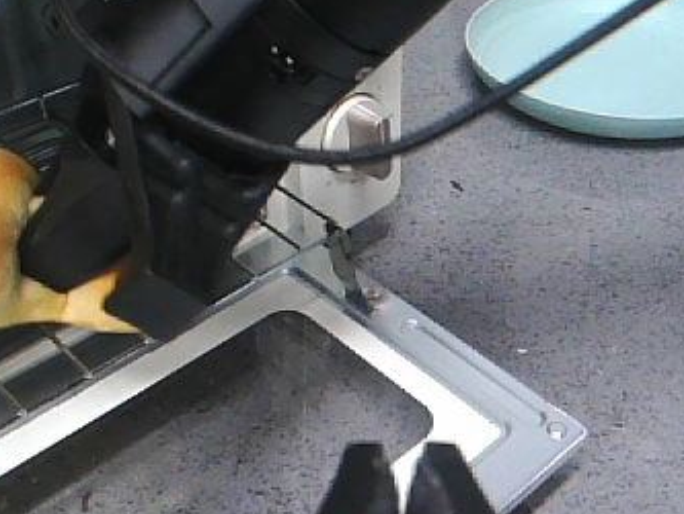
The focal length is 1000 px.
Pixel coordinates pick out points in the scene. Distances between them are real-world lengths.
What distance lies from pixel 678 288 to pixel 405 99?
8.75 inches

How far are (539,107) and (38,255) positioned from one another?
13.18 inches

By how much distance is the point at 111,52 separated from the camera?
0.886 feet

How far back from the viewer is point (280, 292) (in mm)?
415

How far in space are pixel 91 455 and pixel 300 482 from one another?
82mm

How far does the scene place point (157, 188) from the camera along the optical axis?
28.0 centimetres

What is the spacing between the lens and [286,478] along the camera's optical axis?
0.383 meters

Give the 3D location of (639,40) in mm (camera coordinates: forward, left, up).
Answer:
(652, -197, 143)

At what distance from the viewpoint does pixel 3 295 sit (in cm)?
33.0

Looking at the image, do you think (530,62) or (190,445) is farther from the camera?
(530,62)

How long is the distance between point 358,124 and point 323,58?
0.159 meters

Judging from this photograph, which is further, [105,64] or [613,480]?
[613,480]

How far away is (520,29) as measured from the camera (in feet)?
2.181

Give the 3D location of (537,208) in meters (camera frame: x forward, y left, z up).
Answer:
(0.520, -0.102, 0.025)

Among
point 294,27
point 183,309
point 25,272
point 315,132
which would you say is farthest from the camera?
point 315,132

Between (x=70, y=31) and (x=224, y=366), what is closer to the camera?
(x=70, y=31)

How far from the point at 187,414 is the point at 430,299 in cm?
12.4

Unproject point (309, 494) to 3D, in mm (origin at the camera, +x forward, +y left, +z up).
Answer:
(376, 12, -87)

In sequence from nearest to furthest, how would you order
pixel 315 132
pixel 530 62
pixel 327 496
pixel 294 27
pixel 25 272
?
1. pixel 327 496
2. pixel 294 27
3. pixel 25 272
4. pixel 315 132
5. pixel 530 62

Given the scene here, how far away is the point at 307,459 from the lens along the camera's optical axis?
39.0cm

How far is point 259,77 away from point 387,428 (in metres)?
0.170

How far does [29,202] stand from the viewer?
0.336 meters

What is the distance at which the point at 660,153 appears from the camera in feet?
1.824
